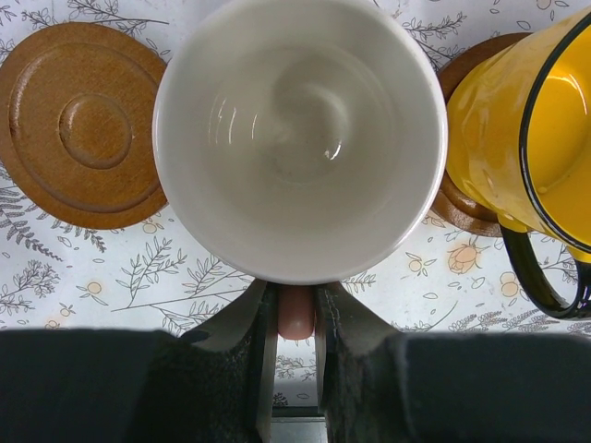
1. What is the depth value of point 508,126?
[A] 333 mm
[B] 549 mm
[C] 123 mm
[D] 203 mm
C
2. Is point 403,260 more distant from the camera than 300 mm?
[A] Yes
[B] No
B
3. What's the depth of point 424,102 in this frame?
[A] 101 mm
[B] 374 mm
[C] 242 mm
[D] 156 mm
A
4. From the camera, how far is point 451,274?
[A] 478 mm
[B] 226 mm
B
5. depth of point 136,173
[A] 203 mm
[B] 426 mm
A
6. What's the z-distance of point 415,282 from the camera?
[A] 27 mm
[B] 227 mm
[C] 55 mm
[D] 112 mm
B
